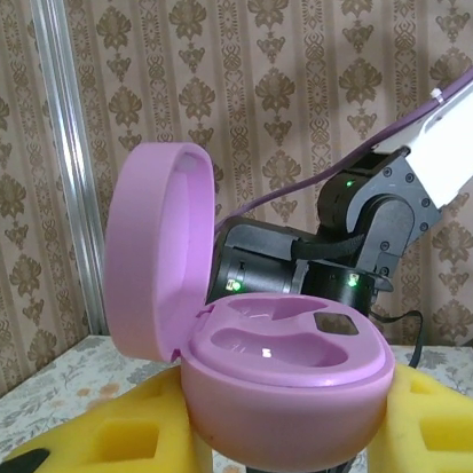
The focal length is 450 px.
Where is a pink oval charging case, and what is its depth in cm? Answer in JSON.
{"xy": [286, 373], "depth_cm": 6.7}
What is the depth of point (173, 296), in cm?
9.2
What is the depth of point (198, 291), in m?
0.106
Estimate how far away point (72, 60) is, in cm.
81.3
